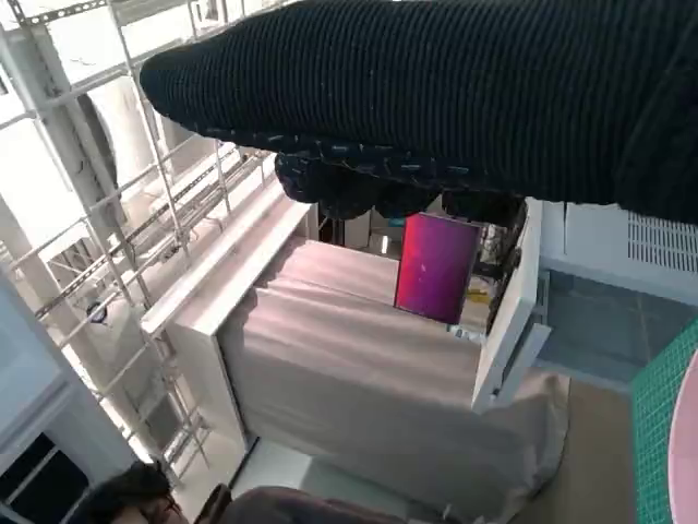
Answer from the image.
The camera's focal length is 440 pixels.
Along the viewing direction, how far away is point 518,21? In cm, please. Format: JSON
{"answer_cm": 6}
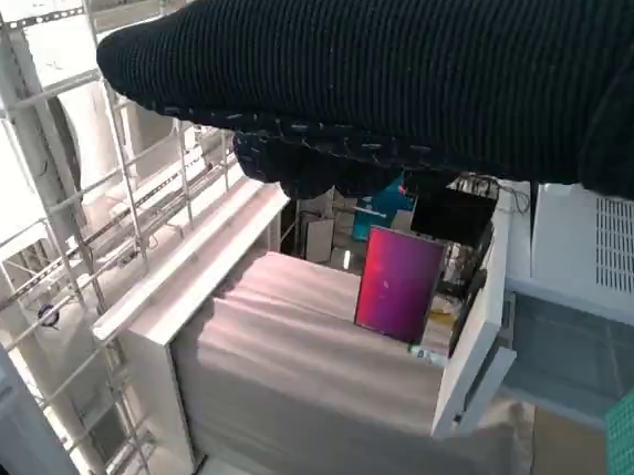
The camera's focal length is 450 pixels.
Along the viewing direction, how far away is the glove at 397,76? In cm, please. Format: JSON
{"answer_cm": 7}
